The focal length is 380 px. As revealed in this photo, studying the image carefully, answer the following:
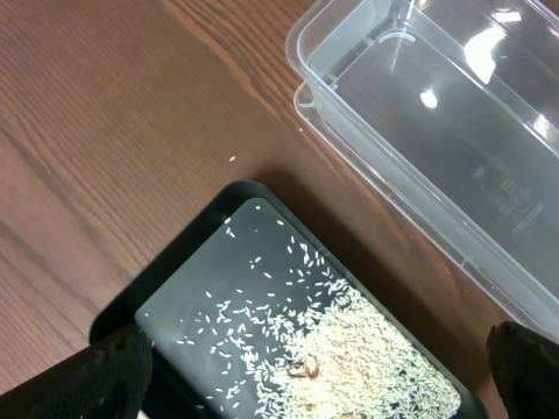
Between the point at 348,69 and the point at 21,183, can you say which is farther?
the point at 21,183

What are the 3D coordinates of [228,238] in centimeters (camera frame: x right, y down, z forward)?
(-4.3, 2.5, 33.3)

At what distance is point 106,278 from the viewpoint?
0.350 m

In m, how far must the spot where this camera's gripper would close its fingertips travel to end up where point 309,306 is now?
0.228

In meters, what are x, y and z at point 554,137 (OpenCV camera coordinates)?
(0.237, -0.062, 0.303)

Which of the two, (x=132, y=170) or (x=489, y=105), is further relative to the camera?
(x=132, y=170)

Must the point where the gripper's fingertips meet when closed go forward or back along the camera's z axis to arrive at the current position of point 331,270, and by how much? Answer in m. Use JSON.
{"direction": "forward", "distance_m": 0.222}

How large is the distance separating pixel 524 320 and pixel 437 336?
7.4 cm

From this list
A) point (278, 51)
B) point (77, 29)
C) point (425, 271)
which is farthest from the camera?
point (77, 29)

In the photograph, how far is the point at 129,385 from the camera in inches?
3.54

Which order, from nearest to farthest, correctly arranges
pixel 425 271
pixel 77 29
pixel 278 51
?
pixel 425 271 → pixel 278 51 → pixel 77 29

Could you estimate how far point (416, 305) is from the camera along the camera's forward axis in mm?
309

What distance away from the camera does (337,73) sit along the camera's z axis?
32.9 cm

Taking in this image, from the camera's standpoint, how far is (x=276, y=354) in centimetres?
31.8

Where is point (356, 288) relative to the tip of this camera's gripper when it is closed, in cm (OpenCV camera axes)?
(5.7, 3.2, 21.8)

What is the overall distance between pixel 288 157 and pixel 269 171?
0.021 m

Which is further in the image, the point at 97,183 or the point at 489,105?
the point at 97,183

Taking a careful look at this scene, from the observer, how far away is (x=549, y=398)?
68mm

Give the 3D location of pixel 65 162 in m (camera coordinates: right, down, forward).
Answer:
(-0.195, -0.043, 0.365)

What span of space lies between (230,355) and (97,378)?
0.860ft

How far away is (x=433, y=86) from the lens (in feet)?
1.055

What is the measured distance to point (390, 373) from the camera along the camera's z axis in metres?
0.305

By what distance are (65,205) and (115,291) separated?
9.2cm

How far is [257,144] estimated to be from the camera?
0.341 meters

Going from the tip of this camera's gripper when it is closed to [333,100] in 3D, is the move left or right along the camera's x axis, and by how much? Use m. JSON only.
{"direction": "right", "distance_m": 0.026}

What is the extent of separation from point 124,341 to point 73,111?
343 mm

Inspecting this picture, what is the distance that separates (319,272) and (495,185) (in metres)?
0.168
